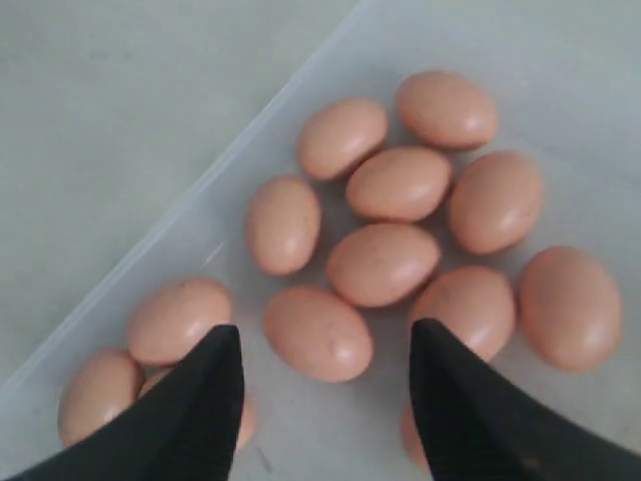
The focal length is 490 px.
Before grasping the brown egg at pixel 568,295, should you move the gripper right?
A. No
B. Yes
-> B
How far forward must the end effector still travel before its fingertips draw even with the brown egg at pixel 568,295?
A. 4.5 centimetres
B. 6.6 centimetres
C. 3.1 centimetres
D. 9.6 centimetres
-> D
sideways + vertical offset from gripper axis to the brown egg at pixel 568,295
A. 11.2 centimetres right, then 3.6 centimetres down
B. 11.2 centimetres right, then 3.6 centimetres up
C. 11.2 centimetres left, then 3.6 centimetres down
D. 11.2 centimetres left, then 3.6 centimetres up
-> A
